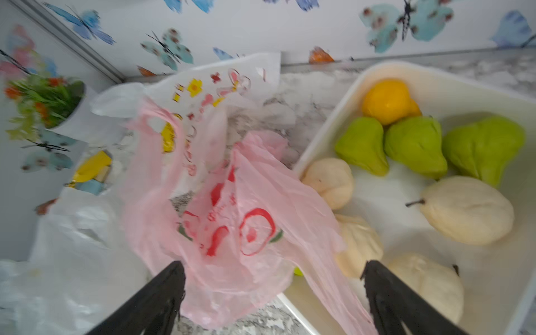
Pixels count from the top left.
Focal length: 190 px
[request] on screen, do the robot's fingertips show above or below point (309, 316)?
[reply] above
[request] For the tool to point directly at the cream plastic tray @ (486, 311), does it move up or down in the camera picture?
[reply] down
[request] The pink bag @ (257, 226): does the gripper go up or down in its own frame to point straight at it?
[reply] down
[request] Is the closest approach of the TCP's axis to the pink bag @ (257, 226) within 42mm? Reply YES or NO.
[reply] NO
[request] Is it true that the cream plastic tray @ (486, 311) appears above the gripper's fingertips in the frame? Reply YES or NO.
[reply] NO
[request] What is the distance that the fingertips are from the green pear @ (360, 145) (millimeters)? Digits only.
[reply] 232
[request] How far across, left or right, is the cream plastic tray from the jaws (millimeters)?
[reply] right 237
